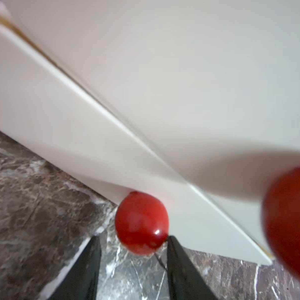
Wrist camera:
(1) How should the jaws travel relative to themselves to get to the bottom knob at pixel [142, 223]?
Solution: 0.4 cm right; 1.7 cm up; 0.1 cm back
